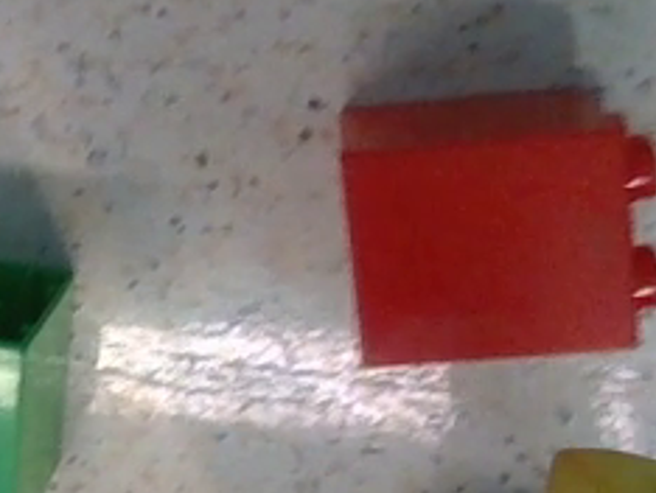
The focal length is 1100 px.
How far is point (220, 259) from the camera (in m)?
0.188
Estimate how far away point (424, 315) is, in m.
0.152
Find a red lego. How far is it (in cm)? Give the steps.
Pixel: (492, 231)
Edges: (348, 238), (631, 216)
Span in the image = sqrt((631 - 348)**2 + (238 - 216)**2) = 284 px
True span ~ 3.8 cm
Depth = focal length * true span / span in the image = 1100 * 3.8 / 284 = 14.7 cm
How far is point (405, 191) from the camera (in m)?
0.150
